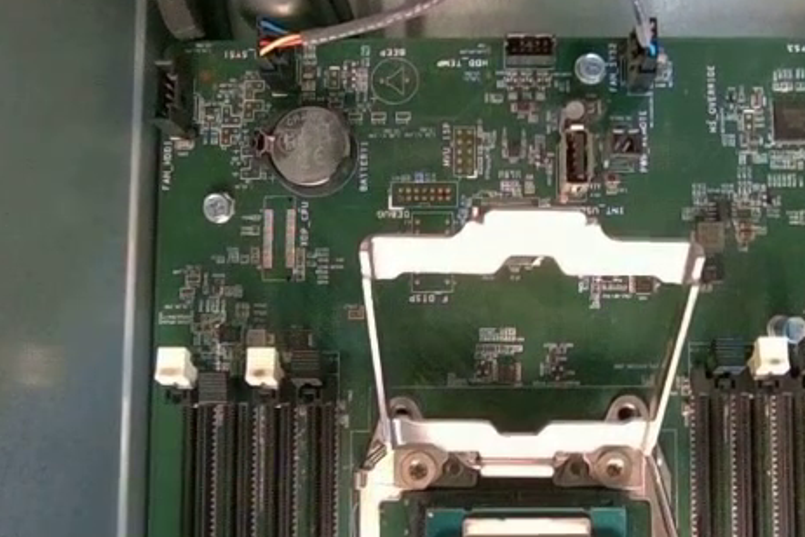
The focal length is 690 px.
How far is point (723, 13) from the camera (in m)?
0.193
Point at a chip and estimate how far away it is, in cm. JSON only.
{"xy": [793, 110], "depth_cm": 17.5}
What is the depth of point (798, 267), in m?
0.173
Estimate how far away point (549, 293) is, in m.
0.173
